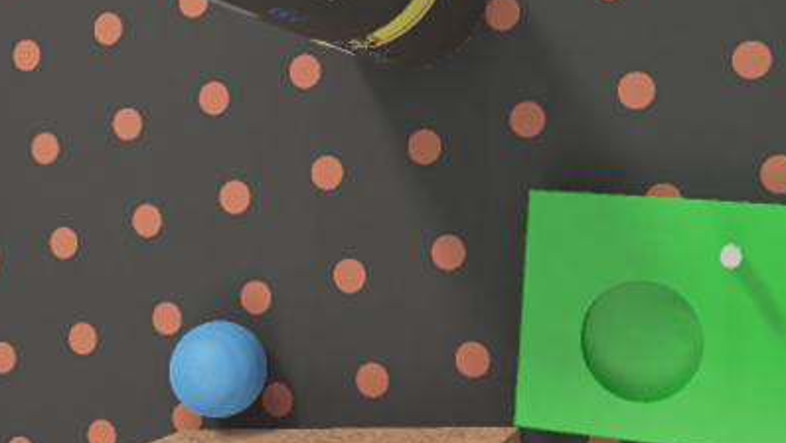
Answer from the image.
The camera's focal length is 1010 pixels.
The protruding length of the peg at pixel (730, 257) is 1 inch.
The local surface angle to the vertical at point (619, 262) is 90°.
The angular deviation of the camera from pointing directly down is 20°.
